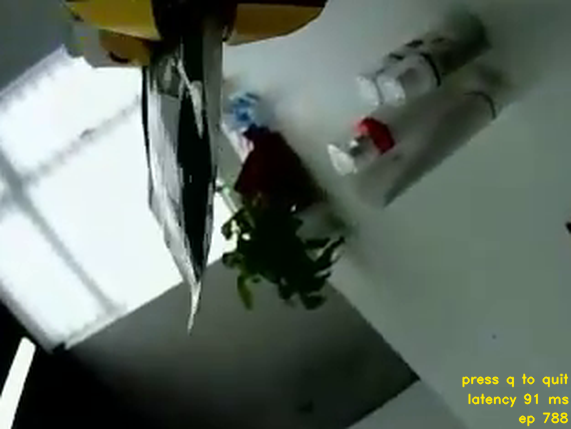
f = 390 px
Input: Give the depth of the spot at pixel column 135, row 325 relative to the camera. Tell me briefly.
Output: Estimated at 2.61 meters.
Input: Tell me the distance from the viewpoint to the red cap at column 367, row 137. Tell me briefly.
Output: 0.34 meters from the camera.
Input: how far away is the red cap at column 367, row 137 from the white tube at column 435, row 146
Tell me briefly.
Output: Around 0.07 meters.
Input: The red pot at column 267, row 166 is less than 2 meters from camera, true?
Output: Yes.
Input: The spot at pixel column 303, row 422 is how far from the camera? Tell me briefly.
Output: That's 3.31 meters.
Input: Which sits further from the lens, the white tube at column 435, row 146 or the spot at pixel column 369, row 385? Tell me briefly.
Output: That's the spot at pixel column 369, row 385.
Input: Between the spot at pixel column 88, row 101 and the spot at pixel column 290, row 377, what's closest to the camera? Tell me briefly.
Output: Should be the spot at pixel column 88, row 101.
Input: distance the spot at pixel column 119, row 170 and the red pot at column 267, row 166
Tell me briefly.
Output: 1.56 meters
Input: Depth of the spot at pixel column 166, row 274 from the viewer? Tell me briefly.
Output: The spot at pixel column 166, row 274 sits about 2.60 meters away.
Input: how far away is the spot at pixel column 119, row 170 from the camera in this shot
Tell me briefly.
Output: Somewhere near 2.30 meters.
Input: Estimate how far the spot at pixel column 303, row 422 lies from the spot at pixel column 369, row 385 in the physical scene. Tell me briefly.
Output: 0.71 meters or so.
